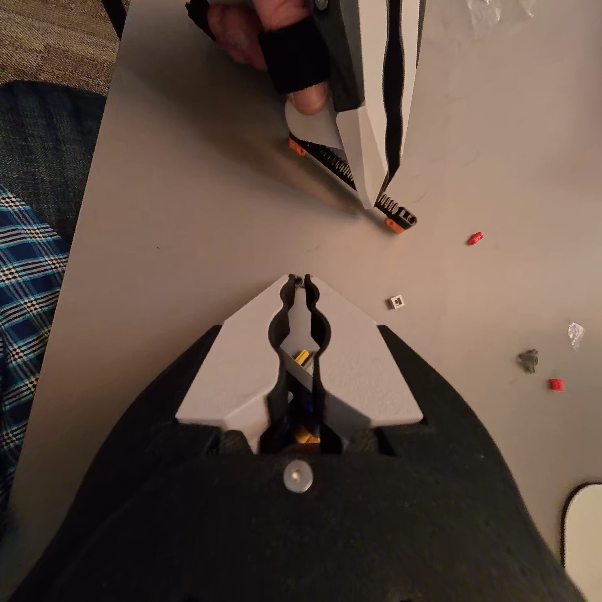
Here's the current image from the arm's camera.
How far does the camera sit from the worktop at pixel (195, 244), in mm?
Approx. 160 millimetres
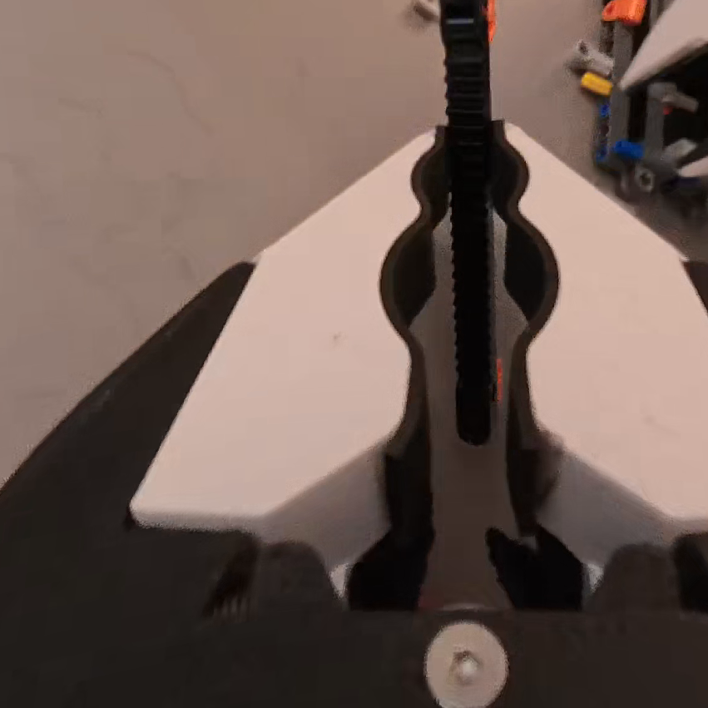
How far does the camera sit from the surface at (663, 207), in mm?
Approx. 214 millimetres
